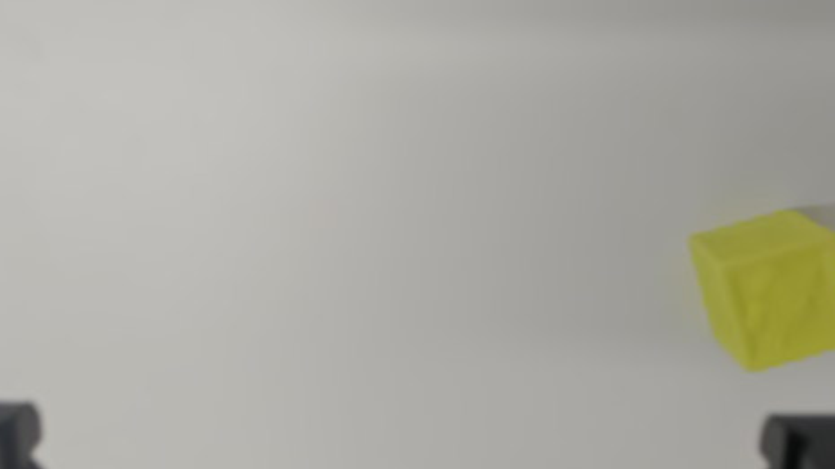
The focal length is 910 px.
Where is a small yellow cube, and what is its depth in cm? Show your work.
Position in the image: (778, 288)
Endpoints: (758, 219), (795, 360)
Size in the image = sqrt((795 - 758)**2 + (360 - 219)**2) = 146 px
True size ~ 6.9 cm
Distance from the camera = focal length * true size / size in the image = 910 * 6.9 / 146 = 43.0 cm
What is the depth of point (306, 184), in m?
0.468
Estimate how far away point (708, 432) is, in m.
0.488
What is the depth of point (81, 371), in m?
0.492
